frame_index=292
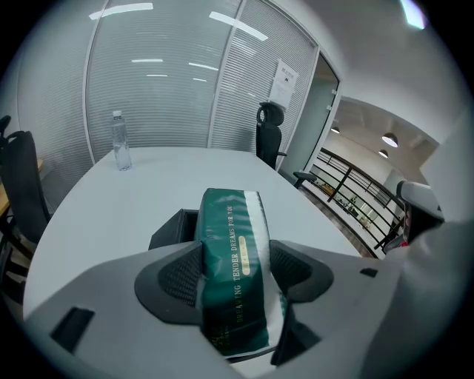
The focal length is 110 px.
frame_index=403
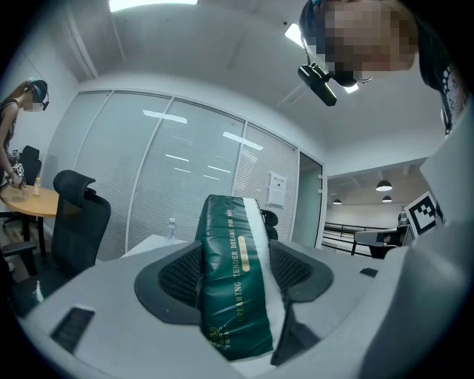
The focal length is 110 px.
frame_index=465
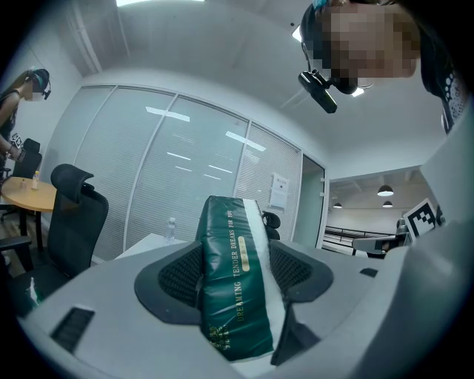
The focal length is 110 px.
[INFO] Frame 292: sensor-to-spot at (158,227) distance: 22.6 cm
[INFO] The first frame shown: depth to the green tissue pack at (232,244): 8.6 cm
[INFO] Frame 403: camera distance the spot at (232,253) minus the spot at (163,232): -95.8 cm
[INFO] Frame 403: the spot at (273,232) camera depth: 93.7 cm
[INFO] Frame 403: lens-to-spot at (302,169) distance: 202.3 cm
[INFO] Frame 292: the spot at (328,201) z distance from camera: 193.6 cm
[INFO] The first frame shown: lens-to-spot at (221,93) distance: 76.0 cm
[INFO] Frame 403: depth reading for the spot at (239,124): 147.9 cm
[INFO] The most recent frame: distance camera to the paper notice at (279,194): 155.9 cm
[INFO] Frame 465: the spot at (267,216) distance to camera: 112.8 cm
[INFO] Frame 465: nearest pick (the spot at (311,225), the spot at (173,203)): the spot at (173,203)
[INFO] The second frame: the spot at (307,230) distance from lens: 197.1 cm
